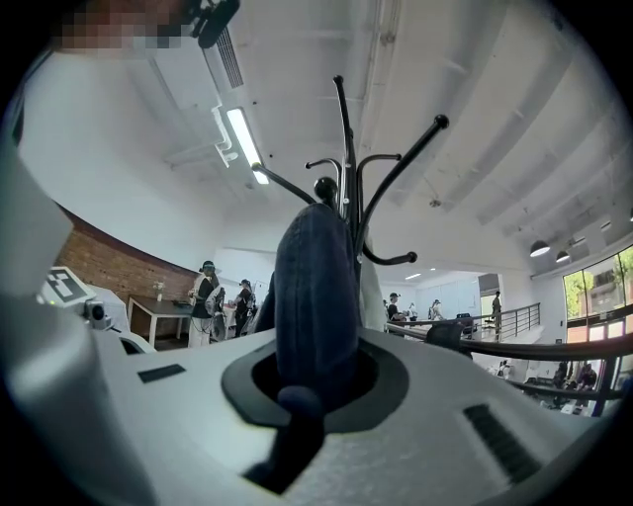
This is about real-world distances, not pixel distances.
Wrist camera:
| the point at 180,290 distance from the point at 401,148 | 15.2 feet. |
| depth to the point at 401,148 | 6.2 feet. |
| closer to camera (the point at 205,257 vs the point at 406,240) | The point at 205,257. |
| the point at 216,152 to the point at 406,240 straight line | 14.0 feet. |
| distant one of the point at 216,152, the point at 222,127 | The point at 216,152. |
